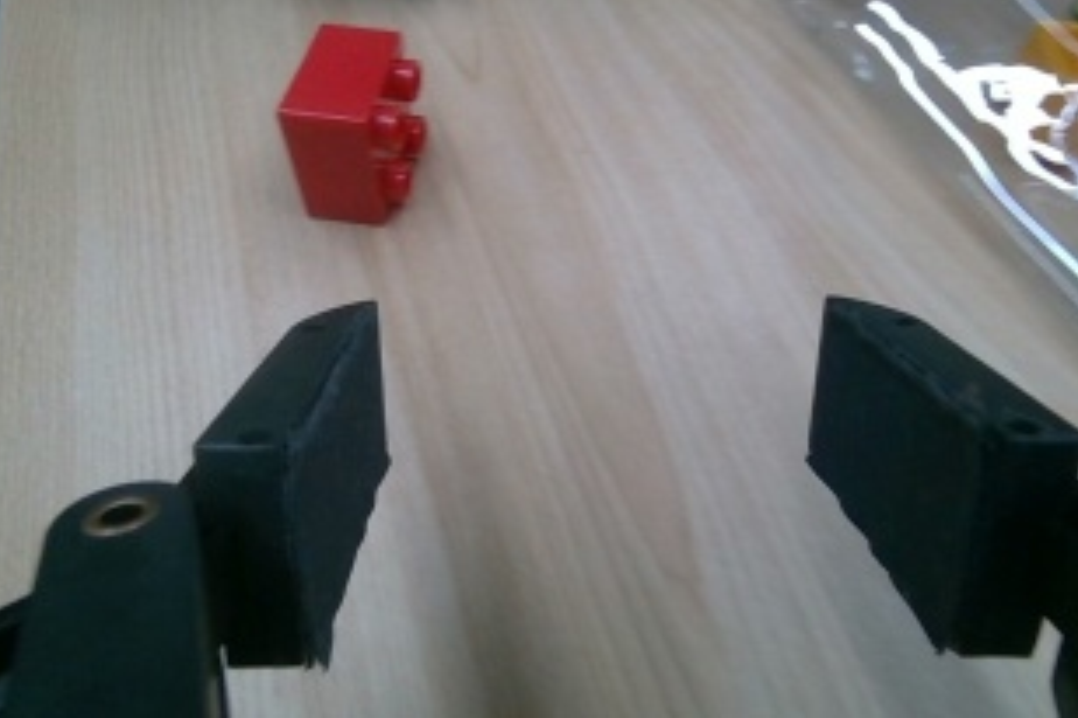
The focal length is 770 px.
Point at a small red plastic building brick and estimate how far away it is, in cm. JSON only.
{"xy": [351, 131], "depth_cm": 15.6}
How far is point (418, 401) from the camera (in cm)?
15.3
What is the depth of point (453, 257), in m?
0.174
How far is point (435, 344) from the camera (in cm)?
16.1
